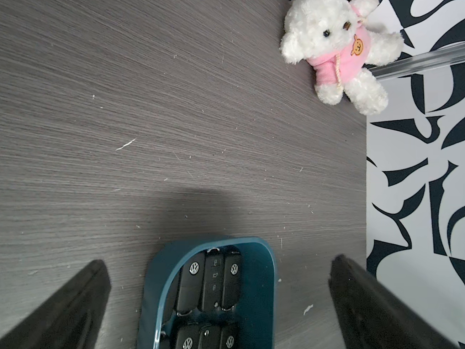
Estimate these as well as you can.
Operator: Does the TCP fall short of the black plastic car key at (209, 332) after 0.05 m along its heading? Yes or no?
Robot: Yes.
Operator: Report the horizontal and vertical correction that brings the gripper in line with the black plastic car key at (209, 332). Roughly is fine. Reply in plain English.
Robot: About 0.01 m to the left and 0.24 m down.
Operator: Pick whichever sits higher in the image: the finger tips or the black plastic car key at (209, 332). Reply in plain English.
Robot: In the image, the finger tips appear higher than the black plastic car key at (209, 332).
